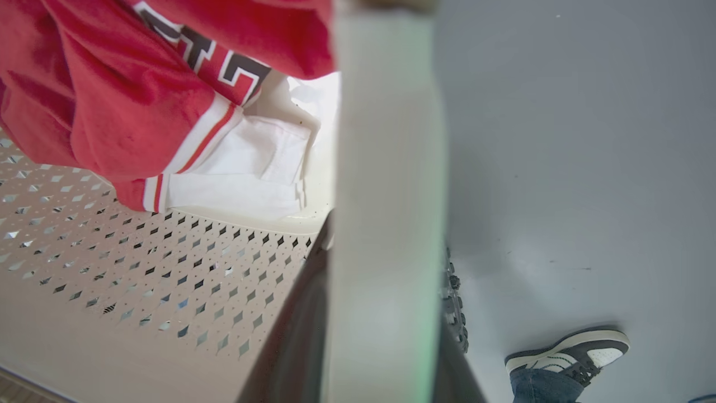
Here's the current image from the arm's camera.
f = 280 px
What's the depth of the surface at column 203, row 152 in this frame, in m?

The surface at column 203, row 152 sits about 0.214 meters away.

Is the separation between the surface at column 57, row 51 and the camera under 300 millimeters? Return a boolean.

true

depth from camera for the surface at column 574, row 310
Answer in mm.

252 millimeters or so.

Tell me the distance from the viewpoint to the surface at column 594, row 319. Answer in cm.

About 24.9 centimeters from the camera.

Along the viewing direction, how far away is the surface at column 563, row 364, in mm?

248 millimeters from the camera.

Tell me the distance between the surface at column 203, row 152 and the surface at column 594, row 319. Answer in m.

About 0.375 meters apart.

